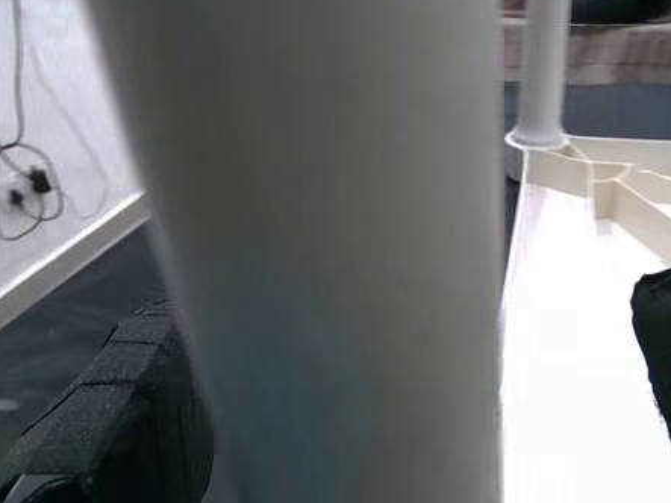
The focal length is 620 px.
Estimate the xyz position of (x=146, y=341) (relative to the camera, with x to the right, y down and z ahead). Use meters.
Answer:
(-0.023, 0.011, 0.080)

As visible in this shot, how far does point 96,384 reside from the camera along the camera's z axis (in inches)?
2.88

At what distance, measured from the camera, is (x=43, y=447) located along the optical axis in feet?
0.213

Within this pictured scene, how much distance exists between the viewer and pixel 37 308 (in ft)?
1.440

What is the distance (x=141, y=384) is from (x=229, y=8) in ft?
0.139

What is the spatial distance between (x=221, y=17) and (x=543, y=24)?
1.550 ft

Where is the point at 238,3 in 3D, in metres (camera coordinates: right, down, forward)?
(-0.009, -0.024, 0.059)

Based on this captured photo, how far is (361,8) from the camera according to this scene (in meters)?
0.060

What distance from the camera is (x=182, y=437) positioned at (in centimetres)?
7.9

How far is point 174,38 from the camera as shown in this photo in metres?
0.062

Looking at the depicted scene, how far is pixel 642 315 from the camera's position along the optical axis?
0.306 feet

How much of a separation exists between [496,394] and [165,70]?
61 millimetres

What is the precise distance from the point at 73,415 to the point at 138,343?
1.3 centimetres

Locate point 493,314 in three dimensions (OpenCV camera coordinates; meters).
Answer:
(0.022, 0.009, 0.083)

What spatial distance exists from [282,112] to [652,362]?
0.223 feet

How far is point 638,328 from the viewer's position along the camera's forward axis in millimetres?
95

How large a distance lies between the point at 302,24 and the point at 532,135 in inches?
19.11

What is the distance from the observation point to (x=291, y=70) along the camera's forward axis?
61 mm
